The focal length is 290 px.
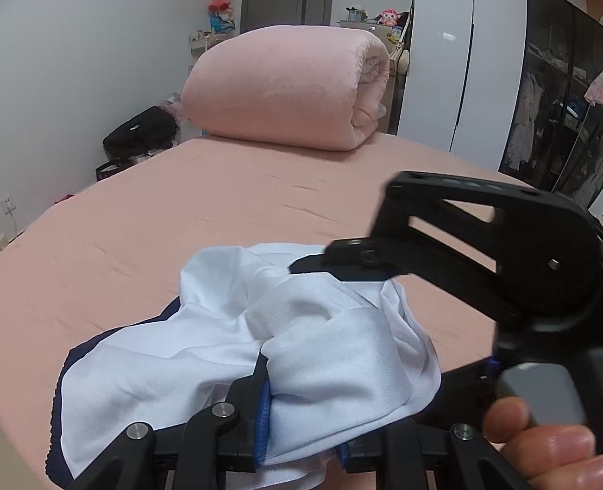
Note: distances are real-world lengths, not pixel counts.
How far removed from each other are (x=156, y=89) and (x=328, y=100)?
171.7 cm

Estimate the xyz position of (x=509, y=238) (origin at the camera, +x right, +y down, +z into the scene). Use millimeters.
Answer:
(71, -5, 78)

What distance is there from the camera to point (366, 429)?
2.61 inches

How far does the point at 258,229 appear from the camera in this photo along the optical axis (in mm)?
414

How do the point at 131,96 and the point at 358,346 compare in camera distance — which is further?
the point at 131,96

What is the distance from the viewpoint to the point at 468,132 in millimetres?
1471

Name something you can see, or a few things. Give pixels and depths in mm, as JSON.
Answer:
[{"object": "black bag", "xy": [141, 133], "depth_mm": 1437}, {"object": "white garment", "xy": [313, 348], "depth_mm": 88}, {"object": "rolled pink duvet", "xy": [285, 89], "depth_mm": 617}, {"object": "pink bed", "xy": [165, 223], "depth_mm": 399}]

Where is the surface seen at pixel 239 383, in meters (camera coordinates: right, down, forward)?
(-0.021, 0.046, 0.085)

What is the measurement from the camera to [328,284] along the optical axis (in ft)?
0.369

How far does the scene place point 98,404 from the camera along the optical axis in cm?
9.1

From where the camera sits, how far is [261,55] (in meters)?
0.615

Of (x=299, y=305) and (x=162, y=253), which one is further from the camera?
(x=162, y=253)

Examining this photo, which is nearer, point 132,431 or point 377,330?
point 132,431

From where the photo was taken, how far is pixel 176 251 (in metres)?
0.343

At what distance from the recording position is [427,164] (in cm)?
81.5

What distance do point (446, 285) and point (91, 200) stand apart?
2.000ft

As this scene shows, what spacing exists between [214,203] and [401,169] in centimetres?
51.6

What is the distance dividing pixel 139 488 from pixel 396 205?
4.67 inches
